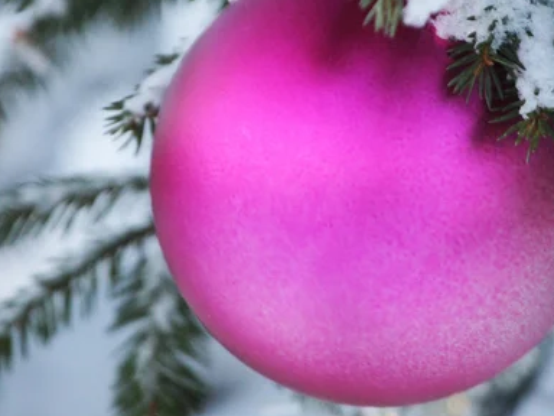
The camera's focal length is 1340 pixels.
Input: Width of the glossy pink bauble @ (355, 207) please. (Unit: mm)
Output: ~78 mm
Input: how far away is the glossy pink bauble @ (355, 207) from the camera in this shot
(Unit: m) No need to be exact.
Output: ~0.23 m
